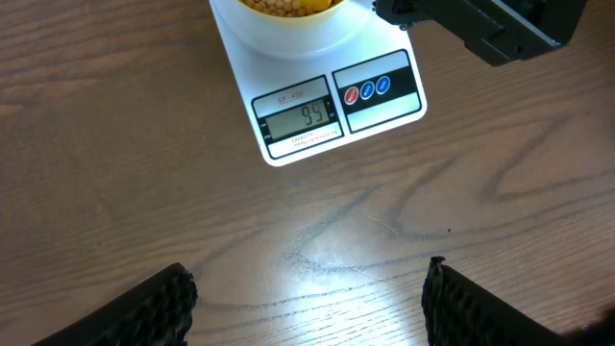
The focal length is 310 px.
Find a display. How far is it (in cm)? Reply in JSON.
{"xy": [306, 116], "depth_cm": 27.1}
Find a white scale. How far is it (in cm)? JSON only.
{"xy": [328, 77], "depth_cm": 26.6}
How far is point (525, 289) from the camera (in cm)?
29.5
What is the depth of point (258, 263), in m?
0.292
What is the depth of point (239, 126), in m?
0.288
